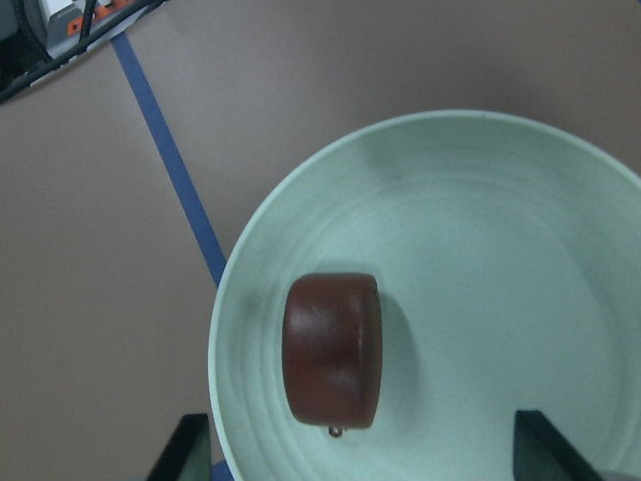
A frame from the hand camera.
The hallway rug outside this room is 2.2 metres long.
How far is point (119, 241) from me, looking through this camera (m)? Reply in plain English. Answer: The z-distance from the camera to point (119, 241) is 0.260 m.
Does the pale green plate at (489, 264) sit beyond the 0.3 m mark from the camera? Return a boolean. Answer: false
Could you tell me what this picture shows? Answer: A glossy reddish-brown rounded object sits on a pale green plate, on a brownish-grey surface with a strip of blue tape.
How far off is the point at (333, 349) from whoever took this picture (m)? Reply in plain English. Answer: Looking through the camera, the point at (333, 349) is about 0.186 m away.
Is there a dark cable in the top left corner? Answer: Yes, there is.
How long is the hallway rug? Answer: The hallway rug is 2.2 metres long.
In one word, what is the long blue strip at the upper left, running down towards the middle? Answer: Tape
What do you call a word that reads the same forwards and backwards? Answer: A word that reads the same both ways is called a palindrome.
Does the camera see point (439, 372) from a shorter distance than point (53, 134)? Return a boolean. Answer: true
